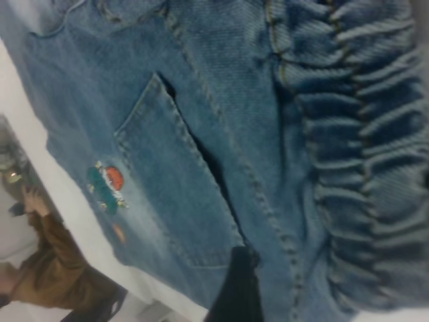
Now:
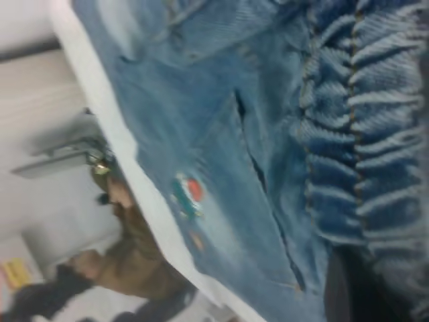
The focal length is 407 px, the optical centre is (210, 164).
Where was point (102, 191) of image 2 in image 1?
[16, 201]
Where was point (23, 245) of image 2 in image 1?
out of view
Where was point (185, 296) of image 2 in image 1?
[113, 306]
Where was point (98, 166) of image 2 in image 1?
[9, 173]
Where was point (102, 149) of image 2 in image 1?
[14, 155]
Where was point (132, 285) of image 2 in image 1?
[53, 297]
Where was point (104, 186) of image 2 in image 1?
[18, 196]
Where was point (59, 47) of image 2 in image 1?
out of view
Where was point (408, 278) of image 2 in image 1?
on the gripper
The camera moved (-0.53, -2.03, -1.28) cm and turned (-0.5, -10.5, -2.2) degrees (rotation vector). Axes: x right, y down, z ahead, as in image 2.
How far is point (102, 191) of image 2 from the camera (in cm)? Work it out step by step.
Same point in image 1: (16, 201)
Lens distortion: small
Corrected for the turn = (16, 201) rotated by (0.5, 10.5, 2.2) degrees = (100, 189)
Shift in x = 100 - 102 = -2 px, too small to triangulate
Depth ≈ 349.0 cm
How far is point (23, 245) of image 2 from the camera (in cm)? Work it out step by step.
Same point in image 1: out of view, so can't triangulate
Depth ≈ 335.7 cm
